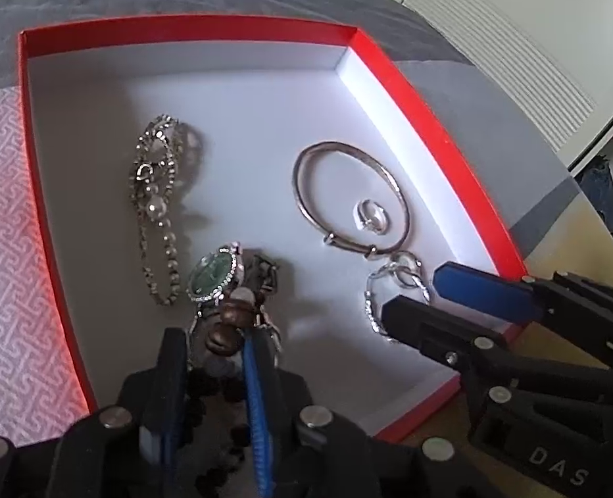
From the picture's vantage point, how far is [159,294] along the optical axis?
13.8 cm

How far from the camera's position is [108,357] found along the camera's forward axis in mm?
118

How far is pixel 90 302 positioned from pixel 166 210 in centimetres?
5.0

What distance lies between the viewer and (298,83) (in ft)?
0.796

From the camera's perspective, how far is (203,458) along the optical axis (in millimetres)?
118

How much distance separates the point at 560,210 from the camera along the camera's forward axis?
1.114 feet

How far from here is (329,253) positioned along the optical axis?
186 millimetres

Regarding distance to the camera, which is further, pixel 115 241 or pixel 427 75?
pixel 427 75

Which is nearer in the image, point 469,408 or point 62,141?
point 469,408

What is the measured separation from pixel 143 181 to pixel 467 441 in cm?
18.9

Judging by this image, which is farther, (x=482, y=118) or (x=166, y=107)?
(x=482, y=118)

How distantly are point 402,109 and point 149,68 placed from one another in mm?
148

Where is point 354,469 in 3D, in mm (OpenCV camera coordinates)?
(11, 40, 66)

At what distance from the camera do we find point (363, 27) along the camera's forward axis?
37.3 centimetres

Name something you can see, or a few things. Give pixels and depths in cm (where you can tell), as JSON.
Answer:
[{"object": "green-faced watch", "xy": [214, 277], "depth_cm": 14.0}, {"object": "red box", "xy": [425, 114], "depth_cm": 22.2}, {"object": "brown bead bracelet", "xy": [227, 331]}, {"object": "silver bangle", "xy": [346, 193]}, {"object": "pearl chain", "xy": [157, 193]}]

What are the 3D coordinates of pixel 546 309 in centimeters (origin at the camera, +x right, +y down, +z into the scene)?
(11.2, 2.8, 16.0)

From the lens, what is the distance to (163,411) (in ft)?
0.250

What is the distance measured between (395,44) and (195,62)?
26.0 centimetres
